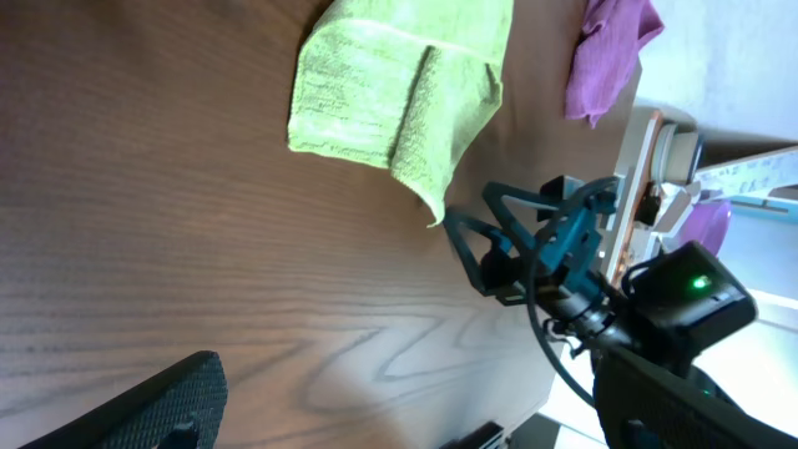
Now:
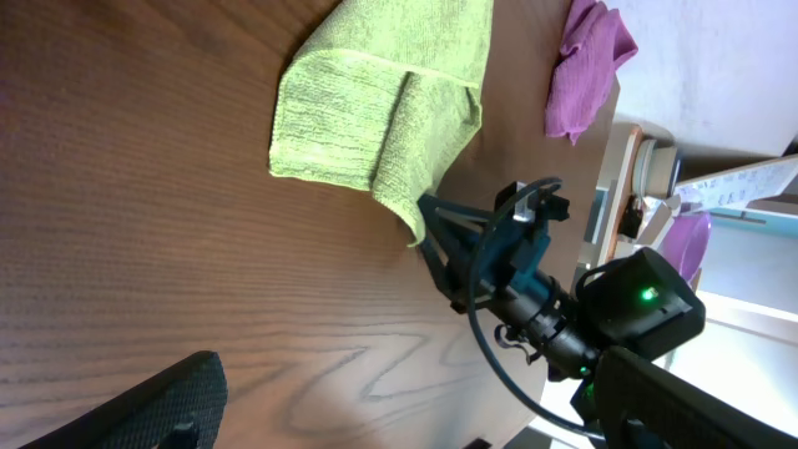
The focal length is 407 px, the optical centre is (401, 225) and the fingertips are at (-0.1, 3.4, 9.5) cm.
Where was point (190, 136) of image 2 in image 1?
[209, 107]
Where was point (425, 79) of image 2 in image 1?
[446, 54]
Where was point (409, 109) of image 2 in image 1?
[430, 84]
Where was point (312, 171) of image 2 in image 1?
[331, 146]
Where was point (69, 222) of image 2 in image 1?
[90, 192]
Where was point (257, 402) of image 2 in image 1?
[275, 378]
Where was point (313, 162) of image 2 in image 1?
[332, 137]
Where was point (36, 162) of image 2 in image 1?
[58, 130]
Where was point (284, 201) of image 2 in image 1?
[303, 176]
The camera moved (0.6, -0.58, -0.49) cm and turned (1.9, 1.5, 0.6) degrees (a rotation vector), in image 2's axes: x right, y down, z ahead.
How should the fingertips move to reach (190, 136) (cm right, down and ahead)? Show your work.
Match in image 1: (209, 107)
Lens distortion: small
Without the rotation = (209, 107) rotated by (-1.9, -1.5, -0.6) degrees = (196, 122)
Parallax in y = 122 − 136 = -14 px
Pixels from centre = 122 − 225 = -103 px
Depth = (focal length × move down − pixels from centre × move ahead) / parallax = (407 × (-0.58) − (-103) × (-0.49)) / (-14) = (-236.06 − 50.47) / (-14) = -286.53 / (-14) = 20.5 cm
Right of the camera = (x − centre x) × depth / focal length = (190 − 401) × 20.5 / 407 = -10.6 cm
Down from the camera = (y − centre y) × depth / focal length = (136 − 225) × 20.5 / 407 = -4.5 cm
Offset = (right, down, depth) − fingertips = (-10.6, -4.5, 20.5) − (-0.1, 3.4, 9.5) = (-10.5, -7.9, 11.0) cm
Between the fingers? no
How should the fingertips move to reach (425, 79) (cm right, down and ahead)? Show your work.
Match in image 1: (446, 54)
Lens distortion: small
Without the rotation = (446, 54) rotated by (-1.9, -1.5, -0.6) degrees = (433, 70)
Parallax in y = 70 − 79 = -9 px, too small to triangulate
Depth ≈ 31.8 cm
Right of the camera = (x − centre x) × depth / focal length = (425 − 401) × 31.8 / 407 = 1.9 cm
Down from the camera = (y − centre y) × depth / focal length = (79 − 225) × 31.8 / 407 = -11.4 cm
Offset = (right, down, depth) − fingertips = (1.9, -11.4, 31.8) − (-0.1, 3.4, 9.5) = (2.0, -14.8, 22.3) cm
Between the fingers? no
